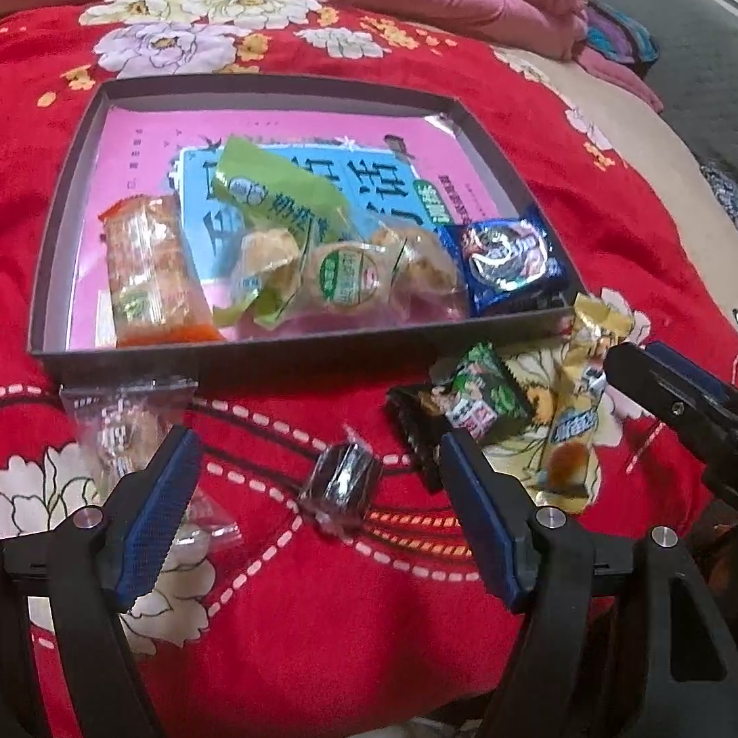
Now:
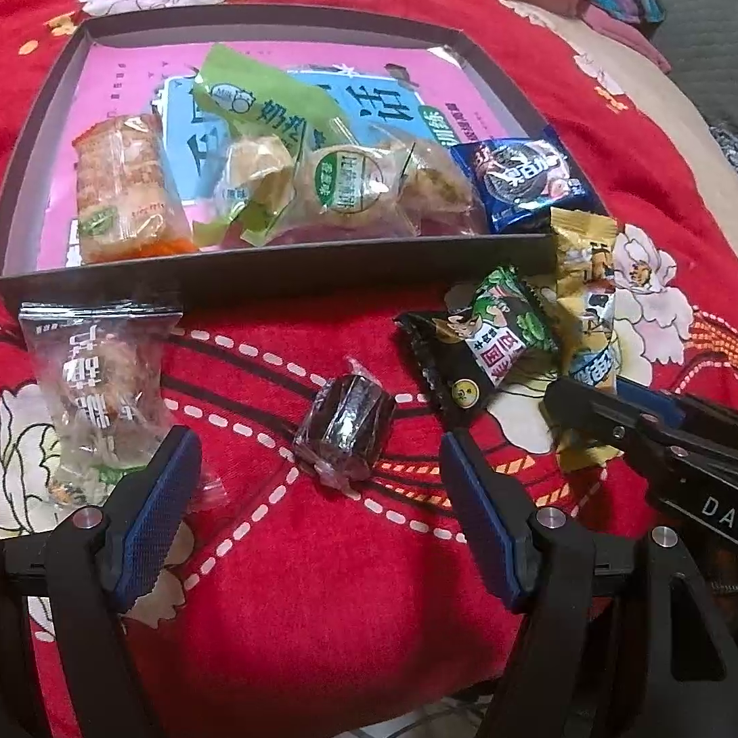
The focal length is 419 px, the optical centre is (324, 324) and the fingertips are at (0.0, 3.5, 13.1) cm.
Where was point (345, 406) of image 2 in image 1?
[342, 469]
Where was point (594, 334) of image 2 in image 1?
[581, 398]
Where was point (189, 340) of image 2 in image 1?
[210, 410]
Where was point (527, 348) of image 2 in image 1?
[498, 418]
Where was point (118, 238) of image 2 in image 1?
[149, 322]
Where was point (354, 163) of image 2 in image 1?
[353, 260]
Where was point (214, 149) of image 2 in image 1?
[228, 229]
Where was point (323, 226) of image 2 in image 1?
[326, 315]
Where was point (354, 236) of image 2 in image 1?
[352, 325]
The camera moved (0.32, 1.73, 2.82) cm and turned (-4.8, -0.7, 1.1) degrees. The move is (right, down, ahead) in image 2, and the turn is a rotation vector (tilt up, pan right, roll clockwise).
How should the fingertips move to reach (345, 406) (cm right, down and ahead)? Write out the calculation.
Same point in image 1: (342, 469)
Lens distortion: too large to triangulate
Estimated depth ≈ 13.4 cm
Right of the camera = (x - centre x) · depth / focal length = (345 - 324) · 13.4 / 419 = 0.7 cm
Down from the camera = (y - centre y) · depth / focal length = (406 - 324) · 13.4 / 419 = 2.6 cm
From the fingertips = (right, down, depth) - fingertips = (0.7, 2.6, 13.4) - (0.0, 3.5, 13.1) = (0.7, -0.9, 0.3) cm
Would the fingertips close on that exact spot? maybe
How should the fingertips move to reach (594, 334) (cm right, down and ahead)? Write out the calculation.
Same point in image 1: (581, 398)
Lens distortion: too large to triangulate
Estimated depth ≈ 15.1 cm
Right of the camera ≈ 11.5 cm
Down from the camera ≈ 0.4 cm
From the fingertips = (right, down, depth) - fingertips = (11.5, 0.4, 15.1) - (0.0, 3.5, 13.1) = (11.5, -3.1, 2.0) cm
Would the fingertips close on that exact spot? no
